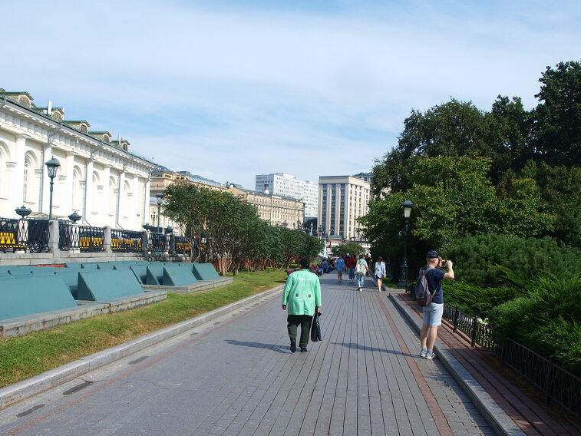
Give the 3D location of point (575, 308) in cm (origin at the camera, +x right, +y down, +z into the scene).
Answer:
(338, 107, 736)

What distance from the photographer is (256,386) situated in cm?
774

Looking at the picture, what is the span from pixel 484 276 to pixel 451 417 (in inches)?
420

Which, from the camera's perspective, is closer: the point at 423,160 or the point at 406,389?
the point at 406,389

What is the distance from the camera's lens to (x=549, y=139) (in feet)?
145

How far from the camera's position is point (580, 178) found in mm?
33150

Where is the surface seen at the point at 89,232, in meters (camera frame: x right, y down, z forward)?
(-8.25, 0.60, 26.30)

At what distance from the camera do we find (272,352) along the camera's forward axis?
10486 mm

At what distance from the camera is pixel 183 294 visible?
18560mm

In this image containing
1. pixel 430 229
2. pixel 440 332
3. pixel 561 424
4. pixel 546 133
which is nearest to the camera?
pixel 561 424

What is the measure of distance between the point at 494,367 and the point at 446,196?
19.9 metres

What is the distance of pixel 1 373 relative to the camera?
708 centimetres

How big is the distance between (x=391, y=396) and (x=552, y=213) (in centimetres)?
2505

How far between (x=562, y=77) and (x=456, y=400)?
42399 mm

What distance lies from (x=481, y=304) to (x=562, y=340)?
26.2 ft

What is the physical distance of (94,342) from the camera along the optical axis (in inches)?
380

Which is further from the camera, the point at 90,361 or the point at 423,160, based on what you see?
the point at 423,160

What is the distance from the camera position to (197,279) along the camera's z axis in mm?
22856

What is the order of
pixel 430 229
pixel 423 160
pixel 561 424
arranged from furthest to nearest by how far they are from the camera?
pixel 423 160 → pixel 430 229 → pixel 561 424

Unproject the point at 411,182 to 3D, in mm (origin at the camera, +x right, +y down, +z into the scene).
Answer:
(6820, -1994, 35489)

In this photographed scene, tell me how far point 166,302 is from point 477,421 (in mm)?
10766

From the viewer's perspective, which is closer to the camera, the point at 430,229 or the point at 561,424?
the point at 561,424

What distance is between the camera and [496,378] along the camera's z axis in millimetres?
8187
